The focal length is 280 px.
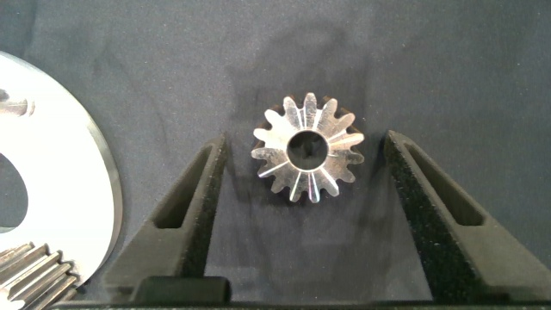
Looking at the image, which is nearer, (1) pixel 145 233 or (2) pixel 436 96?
(1) pixel 145 233

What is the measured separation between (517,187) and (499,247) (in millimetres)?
78

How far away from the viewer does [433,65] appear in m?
0.116

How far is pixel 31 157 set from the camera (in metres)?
0.132

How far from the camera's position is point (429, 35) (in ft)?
0.371

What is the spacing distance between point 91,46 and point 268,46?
0.261ft

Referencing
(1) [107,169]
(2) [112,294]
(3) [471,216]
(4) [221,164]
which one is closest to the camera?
(2) [112,294]

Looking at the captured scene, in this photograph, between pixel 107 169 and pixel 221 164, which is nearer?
pixel 221 164

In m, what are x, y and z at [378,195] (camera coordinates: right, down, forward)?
(0.047, 0.019, 0.132)

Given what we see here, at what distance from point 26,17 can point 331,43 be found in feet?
0.439

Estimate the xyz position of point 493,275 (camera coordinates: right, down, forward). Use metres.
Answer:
(0.049, 0.027, 0.063)

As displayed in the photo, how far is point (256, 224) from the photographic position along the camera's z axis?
141 millimetres

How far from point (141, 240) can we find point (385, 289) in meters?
0.126

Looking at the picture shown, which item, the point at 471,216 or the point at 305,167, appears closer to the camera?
the point at 471,216

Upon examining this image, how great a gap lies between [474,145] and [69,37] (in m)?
0.187

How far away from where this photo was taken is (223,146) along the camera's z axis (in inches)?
4.60

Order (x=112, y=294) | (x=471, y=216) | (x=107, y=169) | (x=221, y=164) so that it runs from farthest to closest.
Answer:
(x=107, y=169) > (x=221, y=164) > (x=471, y=216) > (x=112, y=294)

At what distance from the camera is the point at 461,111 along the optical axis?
11.9 cm

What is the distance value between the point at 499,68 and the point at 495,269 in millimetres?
90

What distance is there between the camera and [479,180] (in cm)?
12.6

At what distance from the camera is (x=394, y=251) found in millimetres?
139

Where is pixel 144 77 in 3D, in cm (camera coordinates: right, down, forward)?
(-6.1, -3.5, 12.6)

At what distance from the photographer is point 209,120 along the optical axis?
0.422 feet
